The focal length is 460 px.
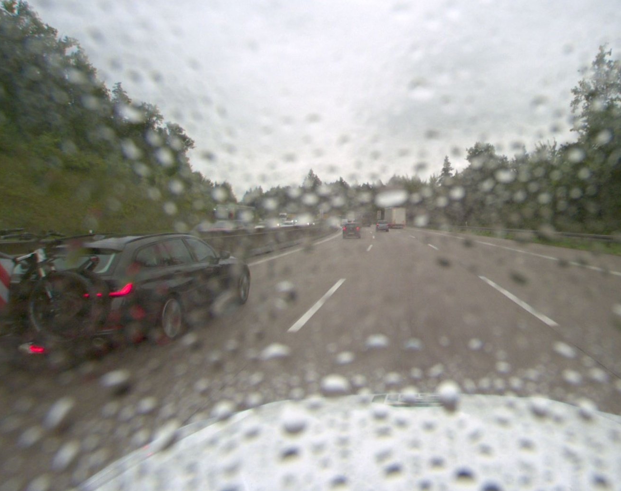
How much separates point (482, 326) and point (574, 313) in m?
1.80

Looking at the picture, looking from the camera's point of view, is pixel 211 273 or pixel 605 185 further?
pixel 605 185

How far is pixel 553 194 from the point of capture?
3475 cm

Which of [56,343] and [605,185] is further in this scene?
[605,185]

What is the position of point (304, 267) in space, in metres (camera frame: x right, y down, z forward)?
(-0.08, 0.73, 16.12)

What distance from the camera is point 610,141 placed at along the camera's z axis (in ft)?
79.5

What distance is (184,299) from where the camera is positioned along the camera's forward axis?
6.95 m

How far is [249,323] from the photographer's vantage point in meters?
7.49

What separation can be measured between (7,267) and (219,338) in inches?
116

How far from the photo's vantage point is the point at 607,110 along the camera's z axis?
22.8 metres

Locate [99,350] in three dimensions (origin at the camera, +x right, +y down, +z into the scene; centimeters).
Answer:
(-201, 101, 520)

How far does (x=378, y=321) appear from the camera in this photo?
714 cm

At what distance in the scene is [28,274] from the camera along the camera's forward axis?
4132 mm

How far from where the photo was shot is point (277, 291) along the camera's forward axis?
34.8 ft

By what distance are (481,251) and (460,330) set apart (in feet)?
53.8

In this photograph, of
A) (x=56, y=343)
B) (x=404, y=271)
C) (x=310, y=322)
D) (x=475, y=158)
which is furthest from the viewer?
(x=475, y=158)

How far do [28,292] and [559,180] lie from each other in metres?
38.3

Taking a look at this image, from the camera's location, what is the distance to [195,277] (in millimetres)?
7265

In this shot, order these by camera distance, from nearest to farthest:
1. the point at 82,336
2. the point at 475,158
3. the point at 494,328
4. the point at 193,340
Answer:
1. the point at 82,336
2. the point at 494,328
3. the point at 193,340
4. the point at 475,158

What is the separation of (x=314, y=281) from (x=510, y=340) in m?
7.07

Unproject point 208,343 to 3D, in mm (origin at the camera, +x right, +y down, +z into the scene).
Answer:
(-1232, 1231, 6394)

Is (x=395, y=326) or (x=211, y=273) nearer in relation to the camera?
(x=395, y=326)

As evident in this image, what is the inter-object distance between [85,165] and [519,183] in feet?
189
